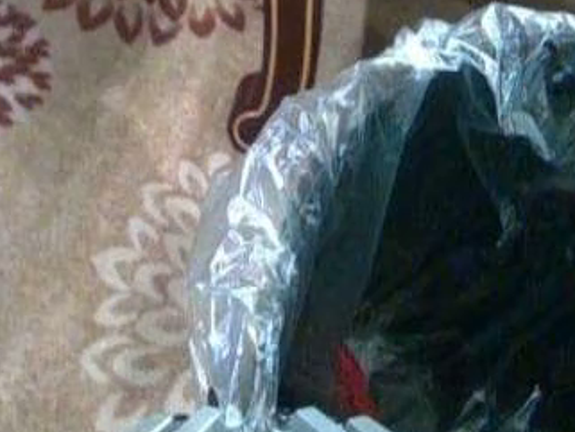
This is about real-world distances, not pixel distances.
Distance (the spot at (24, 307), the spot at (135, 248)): 13.5 cm
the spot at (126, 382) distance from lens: 59.8 cm
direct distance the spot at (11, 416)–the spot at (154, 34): 46.9 cm
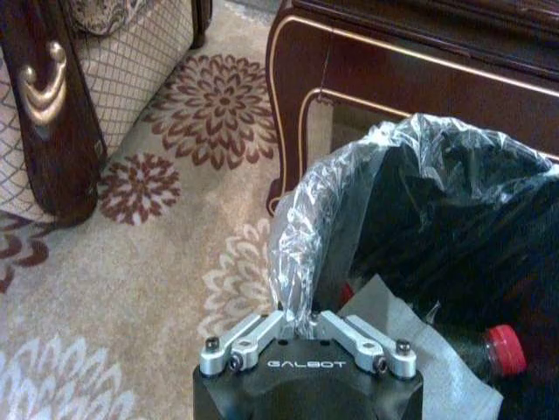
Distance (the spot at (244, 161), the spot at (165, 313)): 42.7 cm
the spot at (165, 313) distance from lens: 61.3 cm
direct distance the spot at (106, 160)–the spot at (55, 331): 33.9 cm
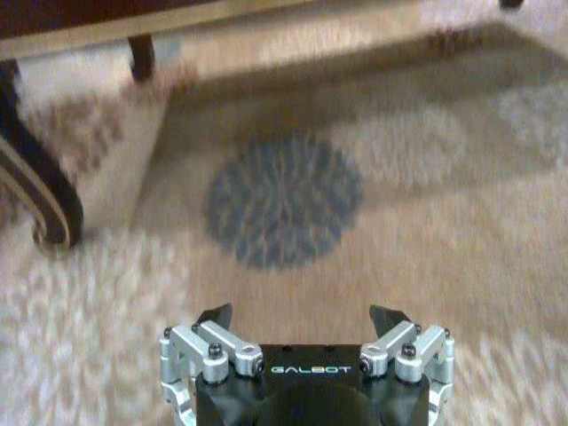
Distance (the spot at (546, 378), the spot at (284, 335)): 36.1 cm
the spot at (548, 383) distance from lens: 38.2 cm
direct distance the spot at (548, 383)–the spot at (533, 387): 2.0 cm
